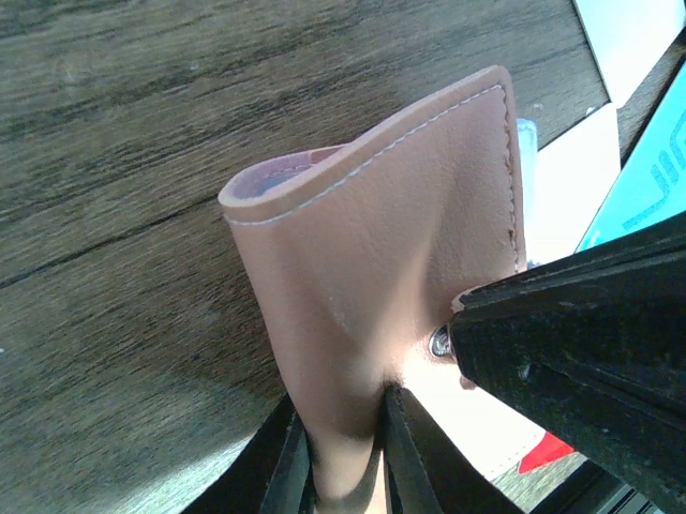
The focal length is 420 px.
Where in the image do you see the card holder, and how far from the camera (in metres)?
(375, 246), 0.073 metres

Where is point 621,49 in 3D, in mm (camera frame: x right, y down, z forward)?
(77, -59, 117)

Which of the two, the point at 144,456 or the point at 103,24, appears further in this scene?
the point at 144,456

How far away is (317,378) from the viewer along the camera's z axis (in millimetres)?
75

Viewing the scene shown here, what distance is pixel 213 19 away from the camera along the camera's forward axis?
6.8 cm

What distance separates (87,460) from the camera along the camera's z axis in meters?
0.08

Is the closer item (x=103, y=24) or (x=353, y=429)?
(x=103, y=24)

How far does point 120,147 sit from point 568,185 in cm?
11.7

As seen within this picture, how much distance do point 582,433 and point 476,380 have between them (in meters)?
0.02

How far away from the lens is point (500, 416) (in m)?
0.12

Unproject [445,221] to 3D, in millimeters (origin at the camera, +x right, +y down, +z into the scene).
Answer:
(19, -8, 80)

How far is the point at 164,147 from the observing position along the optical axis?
71 mm

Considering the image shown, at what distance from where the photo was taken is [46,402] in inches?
2.89

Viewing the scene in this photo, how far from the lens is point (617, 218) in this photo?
0.14m

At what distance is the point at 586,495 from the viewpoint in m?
0.21

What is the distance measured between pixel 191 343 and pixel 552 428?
0.07 meters

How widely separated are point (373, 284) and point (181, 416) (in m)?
0.05
